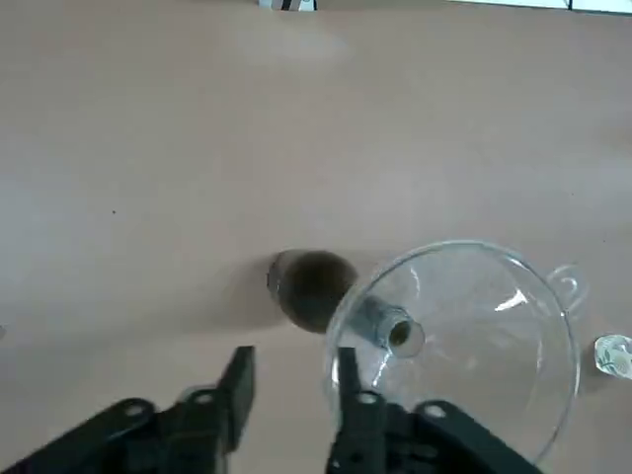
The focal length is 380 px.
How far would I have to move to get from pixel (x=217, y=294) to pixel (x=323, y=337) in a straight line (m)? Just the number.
0.15
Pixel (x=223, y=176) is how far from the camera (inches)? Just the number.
20
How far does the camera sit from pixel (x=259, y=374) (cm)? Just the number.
51
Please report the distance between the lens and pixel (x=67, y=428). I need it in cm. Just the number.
45
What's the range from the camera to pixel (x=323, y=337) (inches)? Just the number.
21
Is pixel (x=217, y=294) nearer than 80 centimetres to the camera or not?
Yes.
